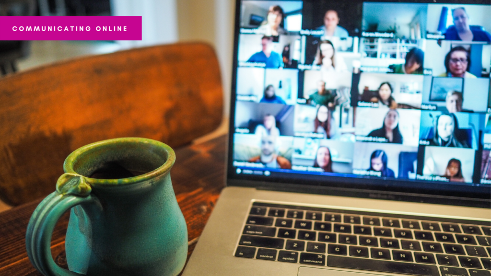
Determine whether the mug handle or the keyboard key at (262, 241) is closer to the camera. Tell me briefly.
=> The mug handle is in front.
How far do you reckon the mug handle at (49, 218) is from the glazed rim of mug at (123, 153)? In mm, please. No need to be exact. Tell me briefly.
=> It's about 95 mm.
Quick one: depth of the spot at (125, 201)? In mm, please. No need to be exact. Tell me briefly.
=> Depth: 370 mm.
Tell me how far it is between the keyboard key at (262, 241) and the space bar at (382, 265). In mm, please. No need to be exact. Tell me briefly.
=> Roughly 107 mm in a straight line.
